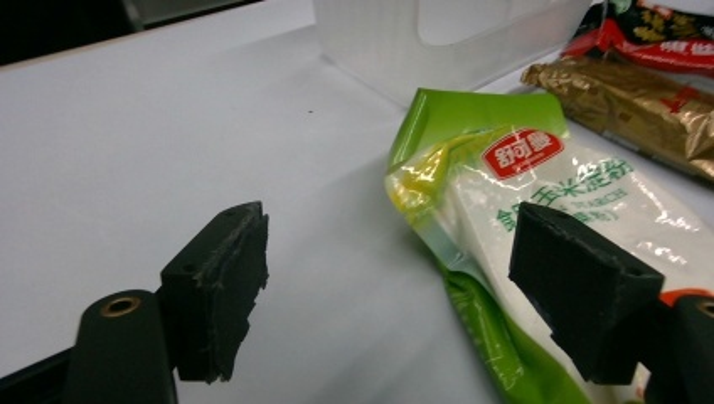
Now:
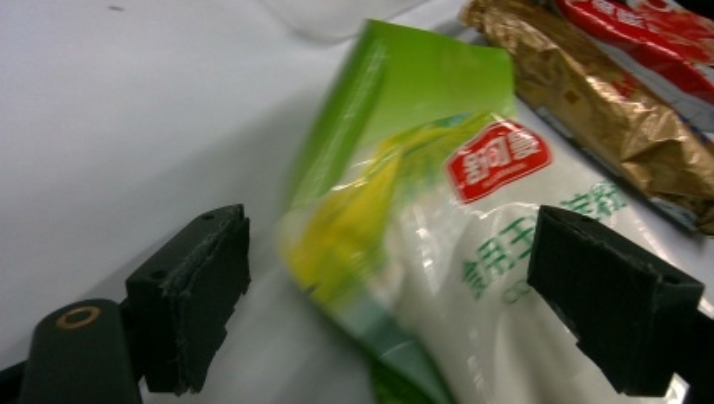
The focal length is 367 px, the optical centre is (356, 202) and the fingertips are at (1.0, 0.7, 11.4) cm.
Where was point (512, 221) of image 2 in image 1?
[538, 189]
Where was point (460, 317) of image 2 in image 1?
[495, 244]
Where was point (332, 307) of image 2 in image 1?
[415, 229]
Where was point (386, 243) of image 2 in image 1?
[447, 197]
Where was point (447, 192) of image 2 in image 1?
[485, 172]
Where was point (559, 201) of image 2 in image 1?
[574, 174]
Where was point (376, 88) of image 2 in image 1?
[424, 117]
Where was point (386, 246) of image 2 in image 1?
[447, 198]
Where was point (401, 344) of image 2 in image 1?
[461, 258]
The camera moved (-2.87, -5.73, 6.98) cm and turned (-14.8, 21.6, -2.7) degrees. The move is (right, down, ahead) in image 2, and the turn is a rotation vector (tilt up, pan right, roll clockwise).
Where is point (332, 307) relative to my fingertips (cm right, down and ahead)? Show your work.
Same point in image 1: (415, 229)
Lens distortion: small
Corrected for the turn = (415, 229) rotated by (14.8, -21.6, 2.7) degrees = (275, 131)
Parallax in y = 131 − 307 = -176 px
Pixels from centre = 131 − 202 = -71 px
Depth = (focal length × move down − pixels from centre × move ahead) / parallax = (367 × (-5.73) − (-71) × 6.98) / (-176) = (-2102.91 − (-495.58)) / (-176) = -1607.33 / (-176) = 9.1 cm
Right of the camera = (x − centre x) × depth / focal length = (332 − 356) × 9.1 / 367 = -0.6 cm
Down from the camera = (y − centre y) × depth / focal length = (307 − 202) × 9.1 / 367 = 2.6 cm
From the fingertips = (right, down, depth) − fingertips = (-0.6, 2.6, 9.1) − (1.0, 0.7, 11.4) = (-1.6, 1.9, -2.3) cm
Would the fingertips close on that exact spot? maybe
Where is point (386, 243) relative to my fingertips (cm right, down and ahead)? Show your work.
Same point in image 1: (447, 197)
Lens distortion: small
Corrected for the turn = (447, 197) rotated by (14.8, -21.6, 2.7) degrees = (309, 101)
Parallax in y = 101 − 243 = -142 px
Pixels from centre = 101 − 202 = -101 px
Depth = (focal length × move down − pixels from centre × move ahead) / parallax = (367 × (-5.73) − (-101) × 6.98) / (-142) = (-2102.91 − (-704.98)) / (-142) = -1397.93 / (-142) = 9.8 cm
Right of the camera = (x − centre x) × depth / focal length = (386 − 356) × 9.8 / 367 = 0.8 cm
Down from the camera = (y − centre y) × depth / focal length = (243 − 202) × 9.8 / 367 = 1.1 cm
From the fingertips = (right, down, depth) − fingertips = (0.8, 1.1, 9.8) − (1.0, 0.7, 11.4) = (-0.2, 0.4, -1.6) cm
Would the fingertips close on that exact spot? yes
